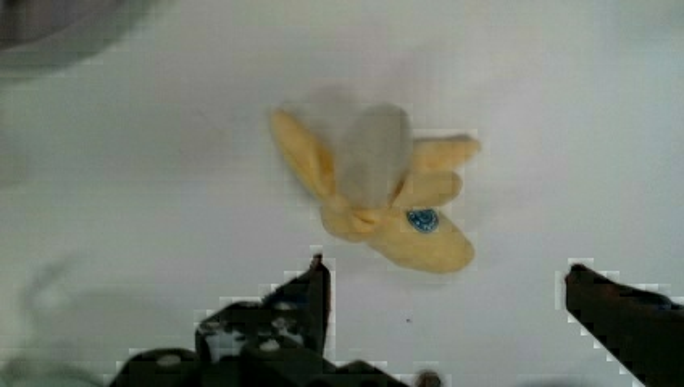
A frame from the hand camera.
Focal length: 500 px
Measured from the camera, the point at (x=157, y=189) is 29 cm away.
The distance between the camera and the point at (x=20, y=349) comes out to 29 cm.
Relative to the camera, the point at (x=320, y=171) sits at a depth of 28 cm.
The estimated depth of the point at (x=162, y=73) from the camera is 28 cm.
